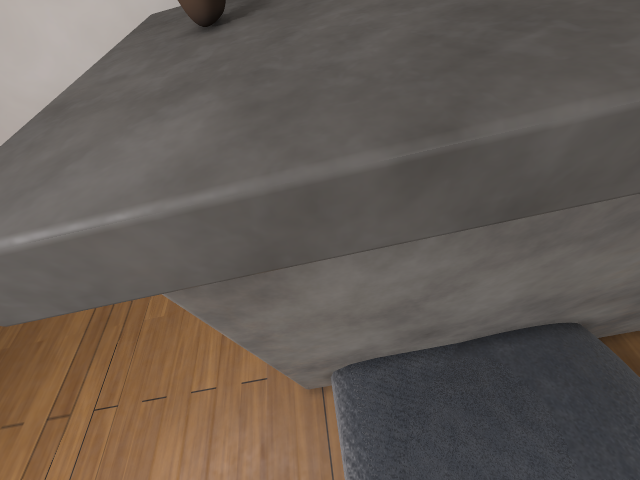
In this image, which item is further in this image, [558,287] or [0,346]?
[0,346]

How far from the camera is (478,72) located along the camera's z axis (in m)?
0.206

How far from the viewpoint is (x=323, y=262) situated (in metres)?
0.381

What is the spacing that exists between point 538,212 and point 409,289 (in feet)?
0.928

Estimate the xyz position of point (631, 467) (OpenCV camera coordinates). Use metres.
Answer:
(0.700, 0.511, 0.584)

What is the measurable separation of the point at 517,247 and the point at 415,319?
0.943 feet

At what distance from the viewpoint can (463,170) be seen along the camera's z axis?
7.26 inches

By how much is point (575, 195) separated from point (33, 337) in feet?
8.449

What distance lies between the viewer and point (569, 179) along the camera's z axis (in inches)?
8.10

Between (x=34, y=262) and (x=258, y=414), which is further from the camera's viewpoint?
(x=258, y=414)

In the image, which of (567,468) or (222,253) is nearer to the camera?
(222,253)

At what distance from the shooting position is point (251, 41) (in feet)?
1.223

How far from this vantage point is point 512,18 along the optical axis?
0.841ft

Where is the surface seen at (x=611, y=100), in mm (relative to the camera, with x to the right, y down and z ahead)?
(180, -86, 161)

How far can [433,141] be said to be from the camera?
168 millimetres

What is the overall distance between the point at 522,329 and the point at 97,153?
108.0 centimetres

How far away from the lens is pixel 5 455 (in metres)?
1.262

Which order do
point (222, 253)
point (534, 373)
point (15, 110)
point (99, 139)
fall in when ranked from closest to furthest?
1. point (222, 253)
2. point (99, 139)
3. point (534, 373)
4. point (15, 110)

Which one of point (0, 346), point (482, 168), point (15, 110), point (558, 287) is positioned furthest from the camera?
point (0, 346)

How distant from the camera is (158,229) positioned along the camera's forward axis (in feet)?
0.628

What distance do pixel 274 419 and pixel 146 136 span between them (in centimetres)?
126.8

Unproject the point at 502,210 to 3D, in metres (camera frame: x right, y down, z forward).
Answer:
(0.158, -0.026, 0.226)

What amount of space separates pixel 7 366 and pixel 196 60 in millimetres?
2310
